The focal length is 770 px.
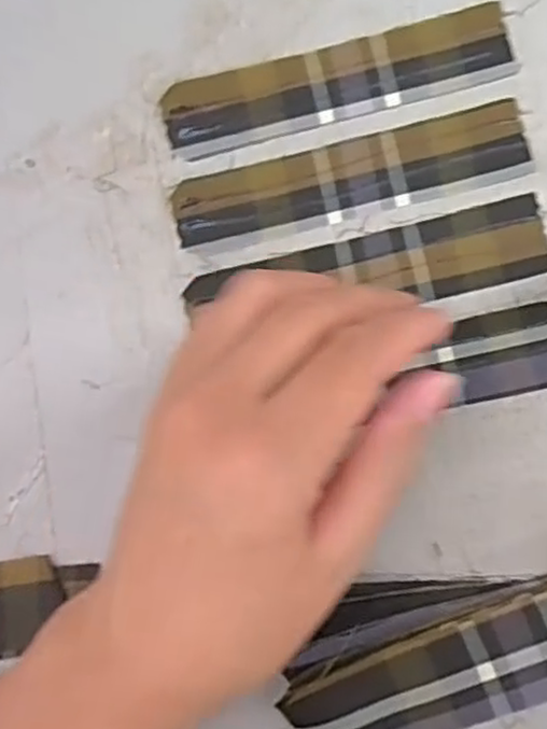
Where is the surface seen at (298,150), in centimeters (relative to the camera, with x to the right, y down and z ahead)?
(1.0, -8.7, 30.4)

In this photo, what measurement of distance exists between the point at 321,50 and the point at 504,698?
25.0cm

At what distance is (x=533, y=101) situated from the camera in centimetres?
29.3

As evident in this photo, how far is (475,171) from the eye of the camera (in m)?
0.295

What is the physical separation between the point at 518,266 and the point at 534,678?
146 millimetres

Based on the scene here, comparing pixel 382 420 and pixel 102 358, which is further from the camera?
pixel 102 358

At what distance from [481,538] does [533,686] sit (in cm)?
5.0

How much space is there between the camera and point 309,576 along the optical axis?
0.670 ft

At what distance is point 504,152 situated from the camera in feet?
0.963

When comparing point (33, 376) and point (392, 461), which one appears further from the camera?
point (33, 376)

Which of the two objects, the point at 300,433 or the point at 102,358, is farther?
the point at 102,358

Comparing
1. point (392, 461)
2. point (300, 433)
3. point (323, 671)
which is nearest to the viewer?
point (300, 433)

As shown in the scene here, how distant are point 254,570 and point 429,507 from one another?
116 millimetres

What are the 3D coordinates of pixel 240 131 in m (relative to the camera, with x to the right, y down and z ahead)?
(-0.013, -0.094, 0.305)

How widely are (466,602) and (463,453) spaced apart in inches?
2.06

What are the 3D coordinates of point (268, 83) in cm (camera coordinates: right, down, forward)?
(-0.2, -11.4, 30.4)

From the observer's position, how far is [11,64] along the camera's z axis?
31.9cm

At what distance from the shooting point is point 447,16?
29.9cm

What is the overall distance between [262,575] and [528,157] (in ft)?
0.634

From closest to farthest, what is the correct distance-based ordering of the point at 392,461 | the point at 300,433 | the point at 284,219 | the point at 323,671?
the point at 300,433 < the point at 392,461 < the point at 323,671 < the point at 284,219

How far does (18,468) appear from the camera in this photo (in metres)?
0.313

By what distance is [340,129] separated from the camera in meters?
0.302

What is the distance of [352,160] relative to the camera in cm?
30.2
